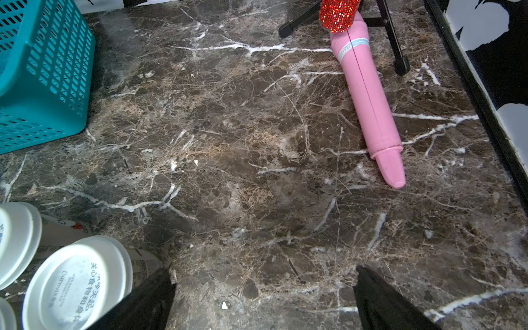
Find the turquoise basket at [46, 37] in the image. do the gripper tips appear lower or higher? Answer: The gripper tips are lower in the image.
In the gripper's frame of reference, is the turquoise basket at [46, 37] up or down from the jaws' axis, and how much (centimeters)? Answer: It's 12.3 cm up in the gripper's frame.
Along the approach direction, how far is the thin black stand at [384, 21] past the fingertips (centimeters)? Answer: 23.3 cm in the pointing direction.
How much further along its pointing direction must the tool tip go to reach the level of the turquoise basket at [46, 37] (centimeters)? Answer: 21.0 cm along the approach axis.
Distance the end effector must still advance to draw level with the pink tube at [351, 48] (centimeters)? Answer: 21.4 cm forward.
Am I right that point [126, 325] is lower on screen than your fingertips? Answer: Yes.
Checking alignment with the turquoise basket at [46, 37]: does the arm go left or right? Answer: Looks like left.
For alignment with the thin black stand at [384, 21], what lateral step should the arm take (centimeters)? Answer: About 15.7 cm right, I think.
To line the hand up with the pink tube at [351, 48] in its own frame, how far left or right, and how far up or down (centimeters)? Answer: Go 11.2 cm right and 11.1 cm up.
